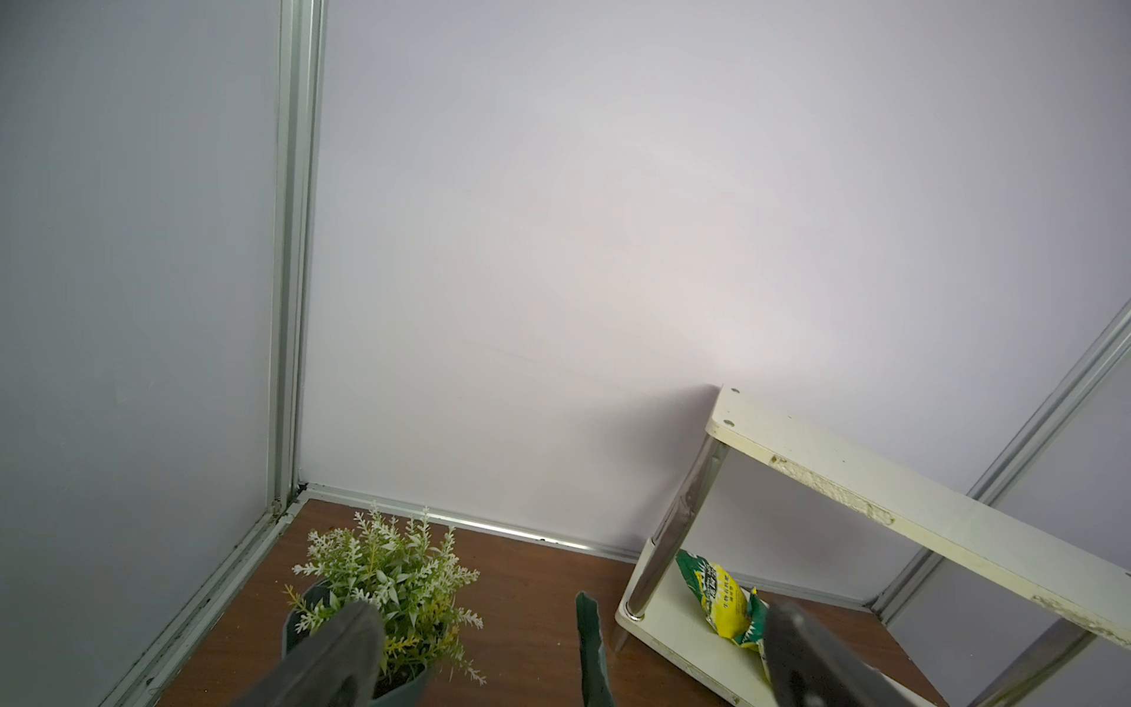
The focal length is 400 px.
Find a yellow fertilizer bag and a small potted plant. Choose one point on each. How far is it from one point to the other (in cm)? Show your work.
Yellow fertilizer bag: at (736, 610), depth ≈ 54.9 cm
Small potted plant: at (383, 565), depth ≈ 34.8 cm
Gap in the image plane ≈ 42.1 cm
Depth gap = 54.9 − 34.8 = 20.1 cm
Total distance = √(gap in the image plane² + depth gap²) = √(42.1² + 20.1²) = 46.7 cm
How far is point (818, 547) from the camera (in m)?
0.744
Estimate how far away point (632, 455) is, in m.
0.651
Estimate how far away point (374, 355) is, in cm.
56.7
